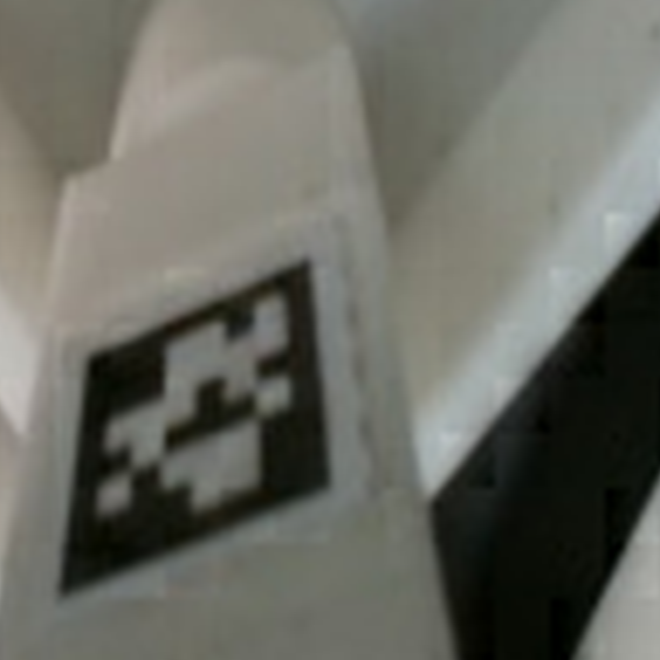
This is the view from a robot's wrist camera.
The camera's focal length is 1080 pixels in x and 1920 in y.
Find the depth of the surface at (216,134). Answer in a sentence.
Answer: The range from the camera to the surface at (216,134) is 110 millimetres.
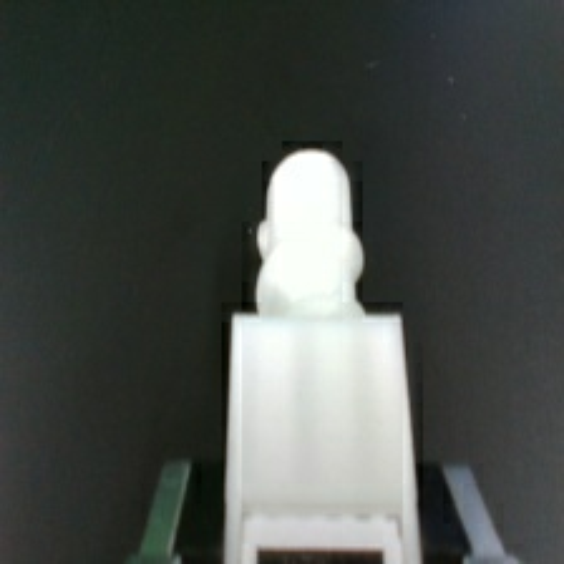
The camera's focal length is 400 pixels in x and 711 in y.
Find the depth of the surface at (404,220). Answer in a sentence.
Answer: The range from the camera to the surface at (404,220) is 115 millimetres.
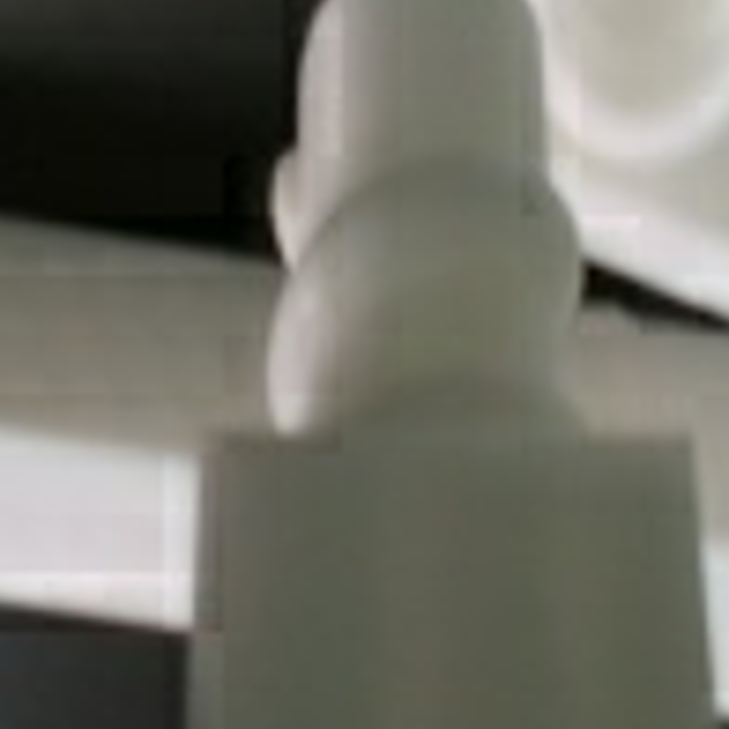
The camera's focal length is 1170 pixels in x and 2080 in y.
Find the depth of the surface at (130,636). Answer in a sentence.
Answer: The range from the camera to the surface at (130,636) is 233 millimetres.
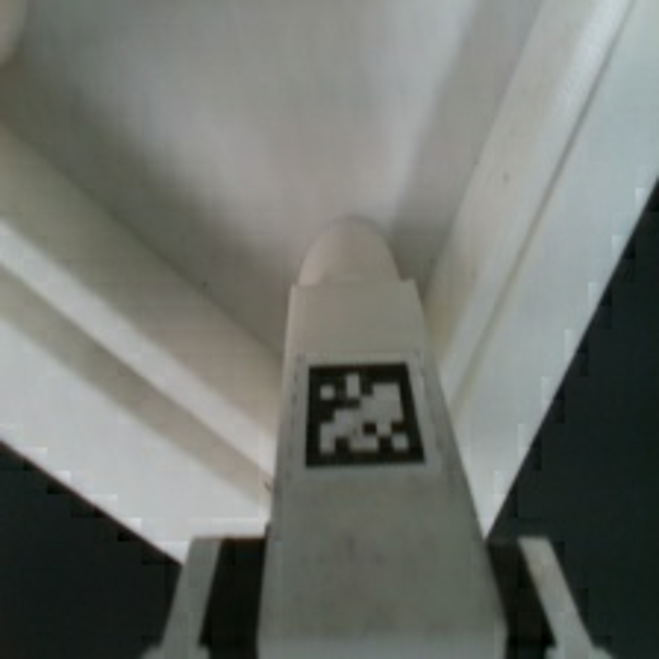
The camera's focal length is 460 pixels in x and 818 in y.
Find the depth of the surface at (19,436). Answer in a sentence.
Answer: The range from the camera to the surface at (19,436) is 125 millimetres.
